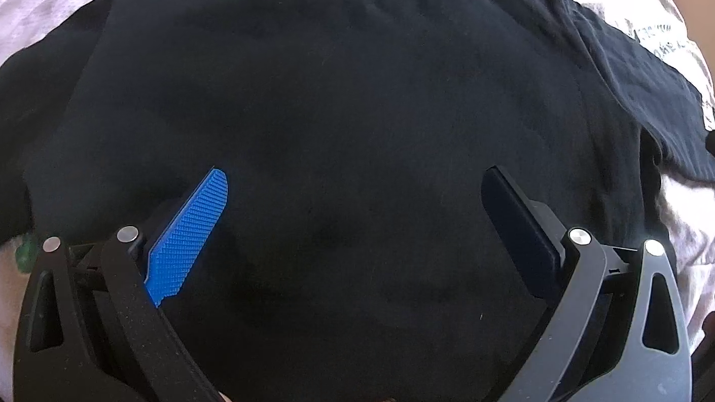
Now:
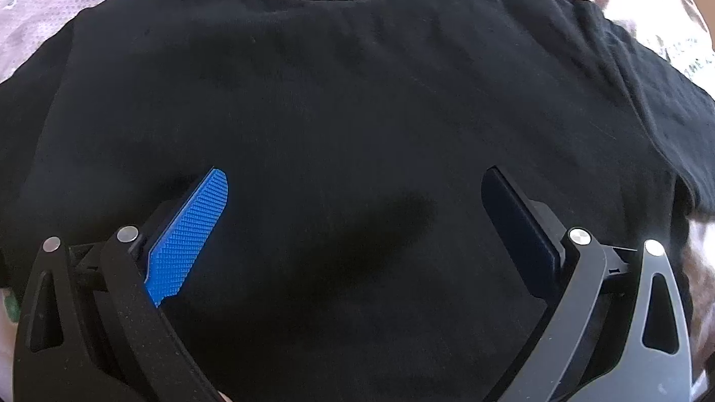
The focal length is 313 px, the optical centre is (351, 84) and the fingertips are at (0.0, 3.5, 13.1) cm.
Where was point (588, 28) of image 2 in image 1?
[555, 5]
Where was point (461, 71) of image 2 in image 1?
[444, 31]
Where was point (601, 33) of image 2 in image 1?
[567, 10]
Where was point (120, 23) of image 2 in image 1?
out of view
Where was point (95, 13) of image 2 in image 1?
out of view
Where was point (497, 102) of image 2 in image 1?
[474, 55]
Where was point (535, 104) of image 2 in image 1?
[506, 60]
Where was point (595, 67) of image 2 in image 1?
[560, 35]
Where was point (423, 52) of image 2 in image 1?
[415, 15]
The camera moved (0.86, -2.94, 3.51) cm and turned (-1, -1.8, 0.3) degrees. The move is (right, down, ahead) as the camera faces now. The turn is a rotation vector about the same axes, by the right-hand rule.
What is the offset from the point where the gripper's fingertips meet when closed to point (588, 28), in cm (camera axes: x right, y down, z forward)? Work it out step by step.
Match in image 1: (555, 5)
Lens distortion: too large to triangulate
Depth by eye ≈ 16.2 cm
Right of the camera ≈ 15.8 cm
Down from the camera ≈ -3.7 cm
From the fingertips = (right, down, depth) - fingertips = (15.8, -3.7, 16.2) - (0.0, 3.5, 13.1) = (15.8, -7.2, 3.1) cm
Would closing now pinch that exact spot? no
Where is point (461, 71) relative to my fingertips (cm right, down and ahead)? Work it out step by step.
Match in image 1: (444, 31)
Lens distortion: small
With the camera's turn undone = (444, 31) rotated by (1, 1.8, -0.3) degrees = (455, 24)
Disparity in y = 24 - 71 = -47 px
Pixels from centre = 24 - 84 = -60 px
Depth = (focal length × move down - pixels from centre × move ahead) / disparity = (313 × (-2.94) - (-60) × 3.51) / (-47) = (-920.22 - (-210.6)) / (-47) = -709.62 / (-47) = 15.1 cm
Right of the camera ≈ 5.5 cm
Down from the camera ≈ -0.6 cm
From the fingertips = (right, down, depth) - fingertips = (5.5, -0.6, 15.1) - (0.0, 3.5, 13.1) = (5.5, -4.1, 2.0) cm
Would closing now pinch that exact spot? no
